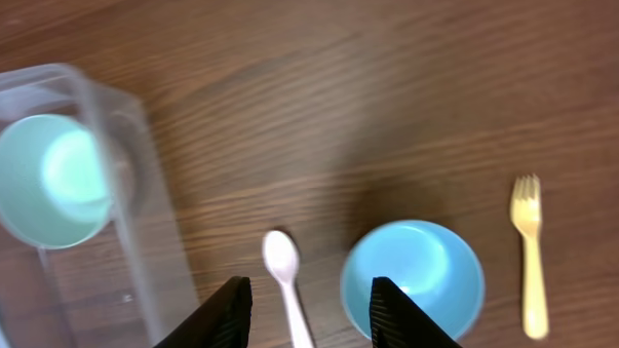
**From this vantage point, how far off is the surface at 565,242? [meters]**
0.318 m

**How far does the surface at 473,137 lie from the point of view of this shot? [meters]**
0.315 m

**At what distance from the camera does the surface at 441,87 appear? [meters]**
0.313 m

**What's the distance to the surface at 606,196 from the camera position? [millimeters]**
311 mm

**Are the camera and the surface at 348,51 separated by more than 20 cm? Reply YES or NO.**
YES

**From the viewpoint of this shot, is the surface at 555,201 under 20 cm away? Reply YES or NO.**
NO

